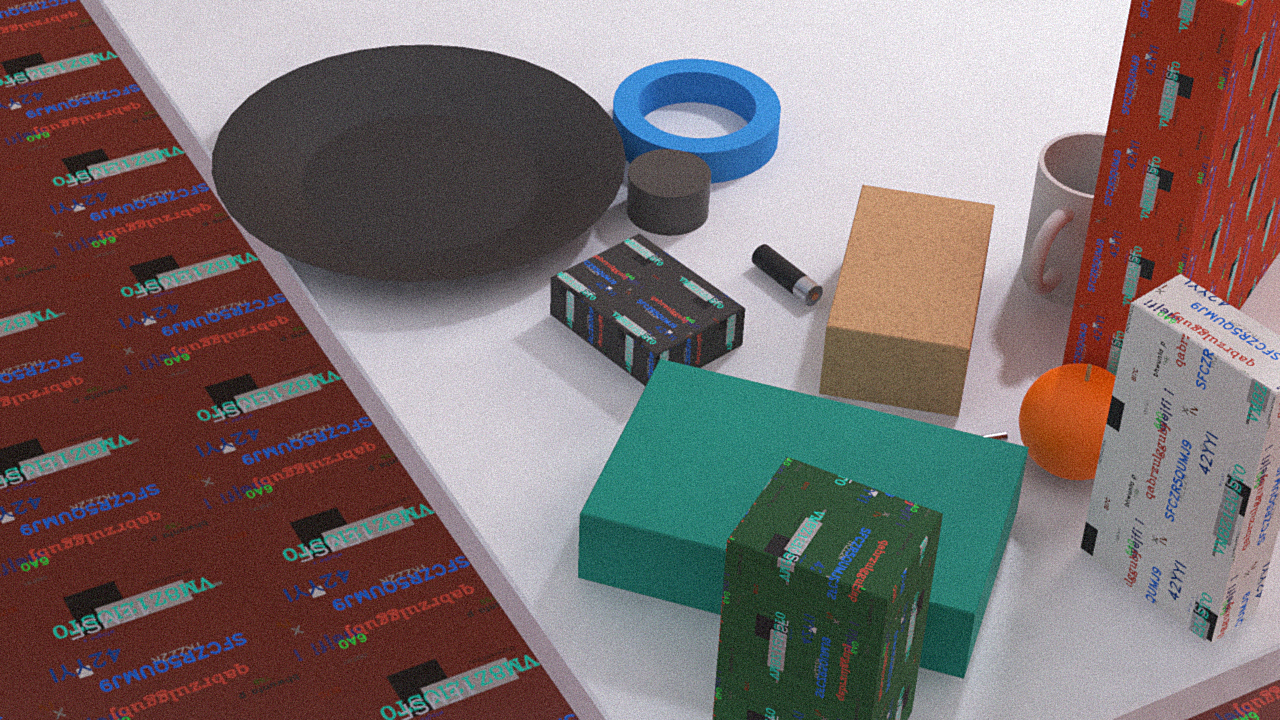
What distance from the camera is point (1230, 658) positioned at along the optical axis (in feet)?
4.107

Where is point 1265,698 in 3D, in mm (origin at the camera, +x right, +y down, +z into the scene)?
(543, 294, 2145)

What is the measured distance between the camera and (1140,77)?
49.09 inches

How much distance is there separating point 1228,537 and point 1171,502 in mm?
36

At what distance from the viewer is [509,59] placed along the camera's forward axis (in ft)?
5.295

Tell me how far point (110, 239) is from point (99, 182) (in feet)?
0.345

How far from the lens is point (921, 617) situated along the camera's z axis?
116.1 cm

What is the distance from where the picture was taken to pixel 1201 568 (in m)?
1.239

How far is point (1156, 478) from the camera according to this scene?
4.063ft

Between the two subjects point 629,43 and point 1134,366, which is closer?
point 1134,366

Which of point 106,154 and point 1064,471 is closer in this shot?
point 1064,471

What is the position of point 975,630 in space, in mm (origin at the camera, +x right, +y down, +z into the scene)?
(167, 135, 1232)

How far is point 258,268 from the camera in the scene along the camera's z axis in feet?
8.402

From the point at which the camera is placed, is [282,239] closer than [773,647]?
No

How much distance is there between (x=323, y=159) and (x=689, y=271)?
0.872 feet

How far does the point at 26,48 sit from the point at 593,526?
1.809m

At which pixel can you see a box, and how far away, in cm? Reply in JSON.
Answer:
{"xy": [907, 300], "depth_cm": 138.8}

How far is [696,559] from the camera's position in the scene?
1.242 metres
